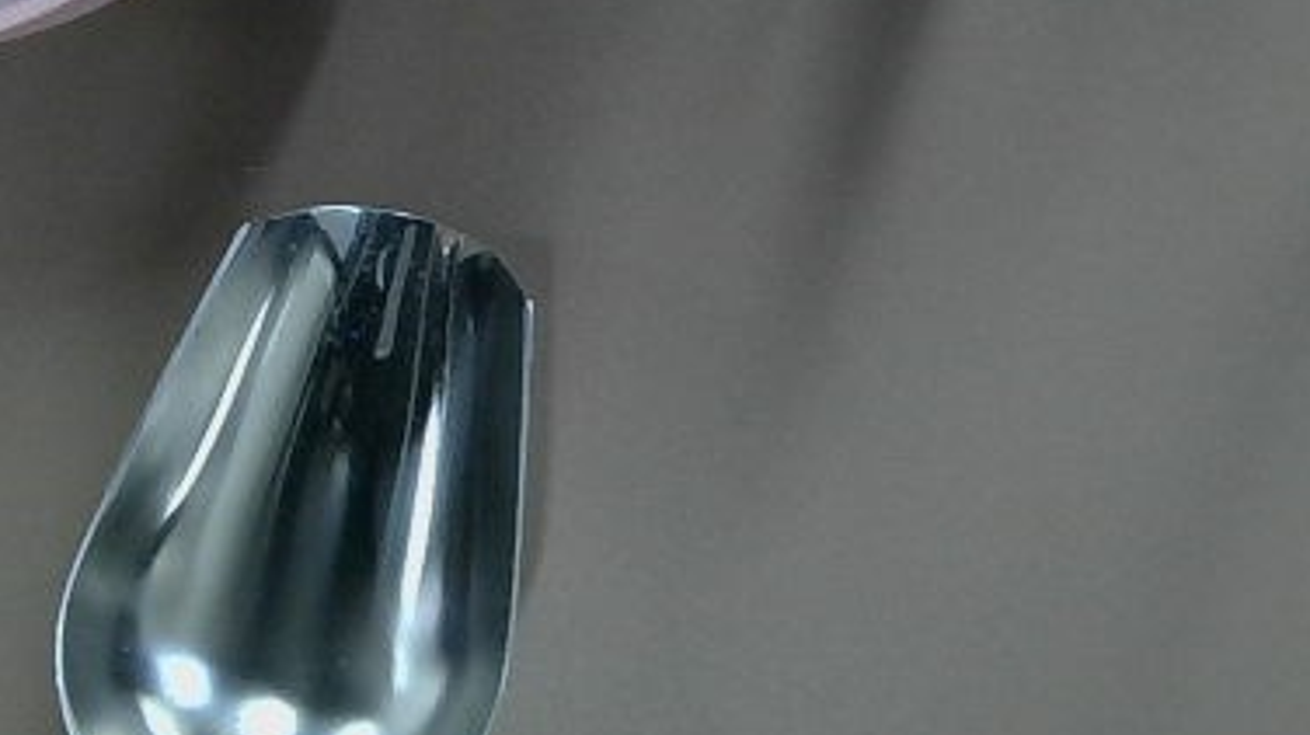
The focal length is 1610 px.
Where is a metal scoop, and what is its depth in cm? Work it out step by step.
Location: (287, 600)
Edges: (56, 670), (485, 721)
Apparent span = √((485 - 56)² + (721 - 670)²) = 432 px
Real span ≈ 9.4 cm
Distance from the camera = focal length · real span / apparent span = 1610 · 9.4 / 432 = 35.0 cm
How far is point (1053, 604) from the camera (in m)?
0.384
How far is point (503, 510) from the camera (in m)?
0.366
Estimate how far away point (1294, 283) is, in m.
0.380
